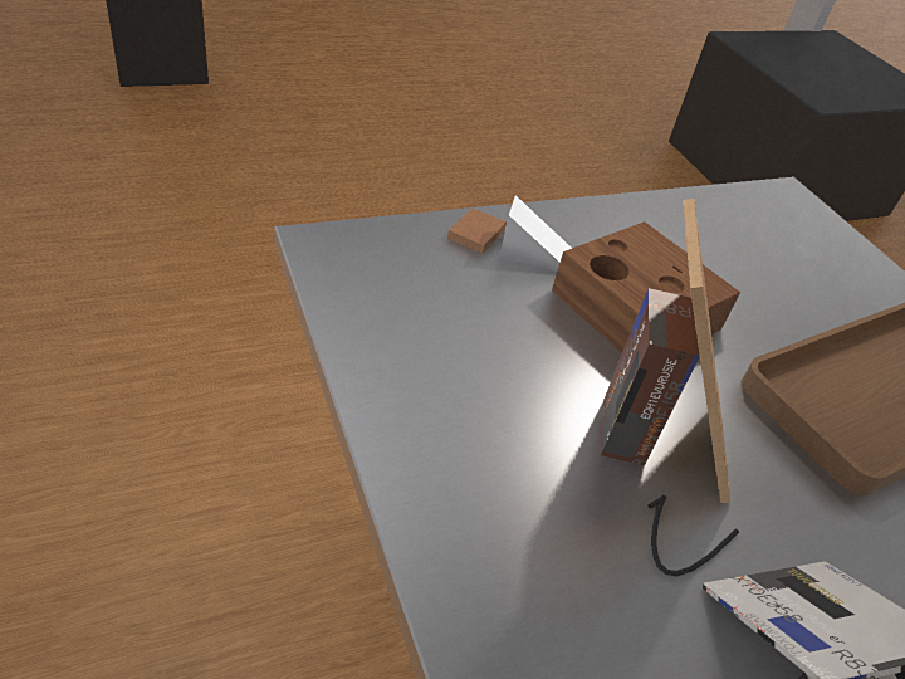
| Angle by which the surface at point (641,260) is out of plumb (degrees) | 90 |
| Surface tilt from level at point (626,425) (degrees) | 90 |
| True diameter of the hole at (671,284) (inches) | 1.1 |
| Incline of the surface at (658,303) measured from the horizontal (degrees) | 0 |
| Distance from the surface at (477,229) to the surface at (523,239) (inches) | 2.5 |
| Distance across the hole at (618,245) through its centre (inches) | 0.8 |
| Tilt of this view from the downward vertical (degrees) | 47 |
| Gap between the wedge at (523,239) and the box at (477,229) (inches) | 0.3 |
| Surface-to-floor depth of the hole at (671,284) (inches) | 0.2 |
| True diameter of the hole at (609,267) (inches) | 1.7 |
